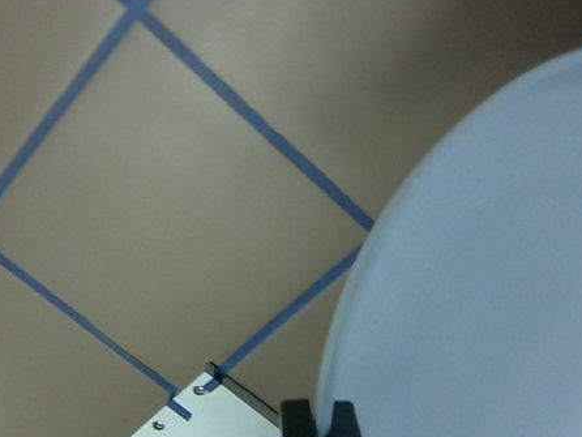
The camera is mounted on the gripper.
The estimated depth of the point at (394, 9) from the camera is 392 millimeters.
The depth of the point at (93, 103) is 434 millimeters.
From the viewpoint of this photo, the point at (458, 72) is 406 millimeters away.
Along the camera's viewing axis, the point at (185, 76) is 421 millimeters out.
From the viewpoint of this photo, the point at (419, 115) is 421 millimeters away.
